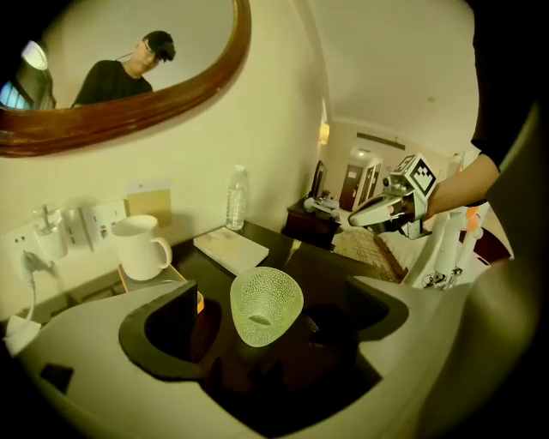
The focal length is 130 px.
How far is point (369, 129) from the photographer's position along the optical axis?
8.728ft

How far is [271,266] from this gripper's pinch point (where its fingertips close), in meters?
0.213

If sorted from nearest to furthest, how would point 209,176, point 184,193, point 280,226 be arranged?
point 184,193 < point 209,176 < point 280,226

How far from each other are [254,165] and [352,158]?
3.854 meters

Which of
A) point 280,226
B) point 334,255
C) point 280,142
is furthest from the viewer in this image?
point 280,226

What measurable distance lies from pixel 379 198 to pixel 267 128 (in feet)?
1.823

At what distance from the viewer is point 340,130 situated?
9.882 ft

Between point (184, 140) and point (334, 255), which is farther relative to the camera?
point (334, 255)

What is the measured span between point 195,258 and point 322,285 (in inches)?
12.12

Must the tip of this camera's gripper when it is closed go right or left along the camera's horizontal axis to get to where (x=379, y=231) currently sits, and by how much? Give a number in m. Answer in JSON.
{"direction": "right", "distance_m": 0.206}

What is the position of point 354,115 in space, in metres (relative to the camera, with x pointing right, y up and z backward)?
(2.220, 2.731, -2.572)

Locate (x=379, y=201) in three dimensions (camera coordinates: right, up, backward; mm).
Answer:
(222, 34, -220)

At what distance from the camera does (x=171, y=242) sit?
0.977 feet

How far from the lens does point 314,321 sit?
18.8cm

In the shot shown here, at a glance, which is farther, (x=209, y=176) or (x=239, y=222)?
(x=239, y=222)

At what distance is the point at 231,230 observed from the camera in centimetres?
43.6

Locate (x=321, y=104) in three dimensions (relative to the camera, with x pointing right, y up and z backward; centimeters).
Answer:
(71.6, 163.1, -144.4)

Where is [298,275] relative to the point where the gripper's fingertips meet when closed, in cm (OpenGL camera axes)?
(5.7, -8.8, -18.6)

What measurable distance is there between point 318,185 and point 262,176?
3.175 feet

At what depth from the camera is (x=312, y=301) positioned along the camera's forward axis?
9.10 inches

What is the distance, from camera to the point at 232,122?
0.362 meters

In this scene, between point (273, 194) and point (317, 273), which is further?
point (273, 194)

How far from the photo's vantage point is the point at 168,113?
0.586 ft

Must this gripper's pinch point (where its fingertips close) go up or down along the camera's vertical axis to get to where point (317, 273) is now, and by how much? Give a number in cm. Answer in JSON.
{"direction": "down", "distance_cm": 9.3}

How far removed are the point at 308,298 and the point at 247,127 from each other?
571 millimetres

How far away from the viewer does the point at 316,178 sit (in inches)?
49.34

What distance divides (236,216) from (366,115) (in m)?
4.278
